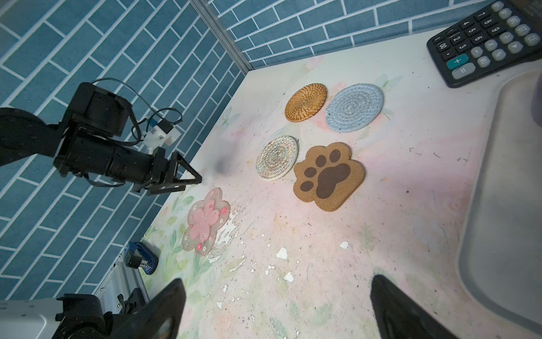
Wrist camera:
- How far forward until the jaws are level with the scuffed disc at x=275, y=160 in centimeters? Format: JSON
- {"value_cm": 32.9}
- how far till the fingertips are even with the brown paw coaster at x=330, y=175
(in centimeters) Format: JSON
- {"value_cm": 23.0}
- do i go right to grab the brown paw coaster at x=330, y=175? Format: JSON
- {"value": true}
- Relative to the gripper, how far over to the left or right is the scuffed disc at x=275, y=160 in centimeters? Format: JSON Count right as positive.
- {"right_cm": 0.5}
